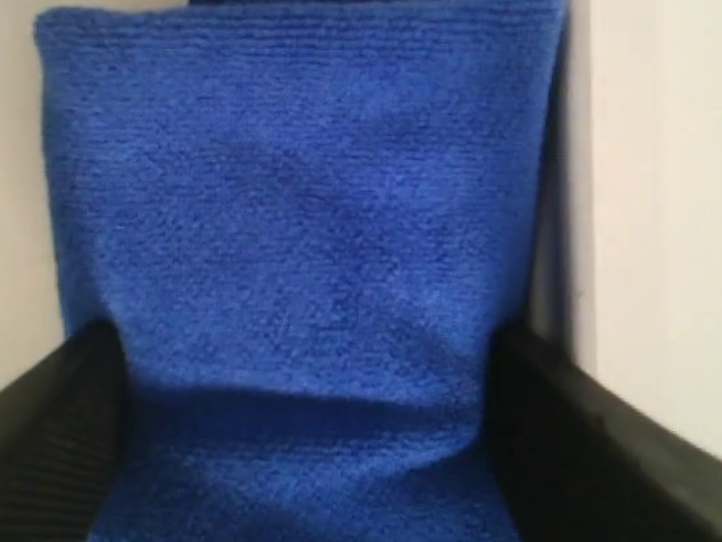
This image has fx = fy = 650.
[request] In the picture from the camera on the wrist, what's the up/down difference between the blue cloth at [293, 157] and the gripper's direction line, in centimetres?
[reply] 4.2 cm up
[request] Left/right offset of the blue cloth at [293, 157] with respect to the end effector, in centimetres?
[reply] 0.2 cm left
